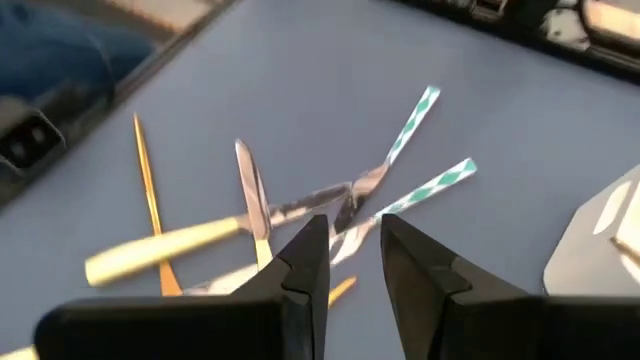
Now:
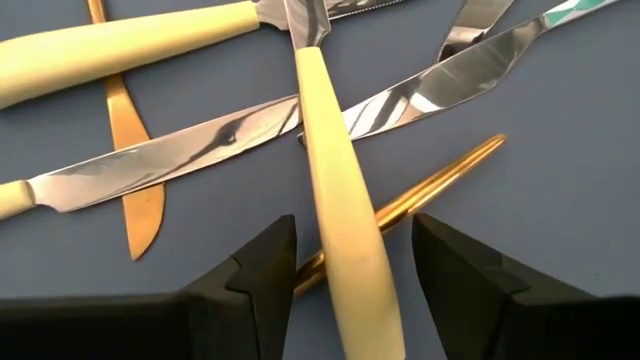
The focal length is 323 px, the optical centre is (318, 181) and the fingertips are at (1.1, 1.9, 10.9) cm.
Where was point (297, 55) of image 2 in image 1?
[256, 244]
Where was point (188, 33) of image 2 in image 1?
[203, 238]
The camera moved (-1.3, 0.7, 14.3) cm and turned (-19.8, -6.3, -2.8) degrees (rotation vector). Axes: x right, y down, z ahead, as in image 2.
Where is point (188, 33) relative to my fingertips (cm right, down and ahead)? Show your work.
Match in image 1: (203, 238)
Lens distortion: small
Without the rotation = (203, 238) rotated by (19.8, 6.3, 2.8) degrees = (242, 120)
Disparity in y = 120 - 33 = 87 px
Pixels from centre = 120 - 181 = -61 px
Depth = (focal length * move down - pixels from centre * move ahead) / disparity = (323 * 0.7 - (-61) * 14.3) / 87 = (226.1 - (-872.3)) / 87 = 1098.4 / 87 = 12.6 cm
Right of the camera = (x - centre x) * depth / focal length = (188 - 318) * 12.6 / 323 = -5.1 cm
Down from the camera = (y - centre y) * depth / focal length = (33 - 181) * 12.6 / 323 = -5.8 cm
Offset = (right, down, depth) - fingertips = (-5.1, -5.8, 12.6) - (1.1, 1.9, 10.9) = (-6.2, -7.7, 1.7) cm
Between the fingers? no
